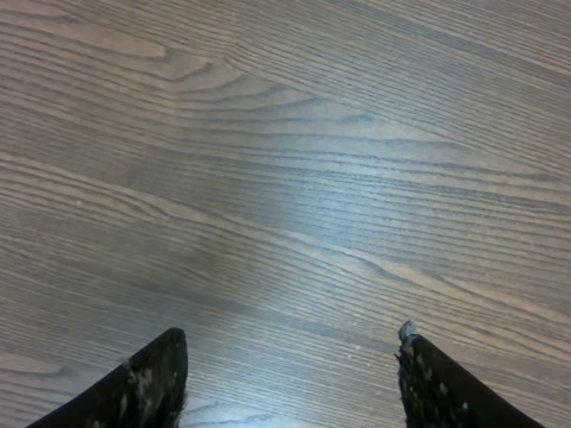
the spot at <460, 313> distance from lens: 35 cm.
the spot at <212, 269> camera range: 34 cm.
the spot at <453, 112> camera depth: 35 cm.
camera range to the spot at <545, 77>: 35 cm.
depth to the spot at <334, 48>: 34 cm.
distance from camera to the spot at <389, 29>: 34 cm.
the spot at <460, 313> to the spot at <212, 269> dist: 23 cm.
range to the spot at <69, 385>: 34 cm.
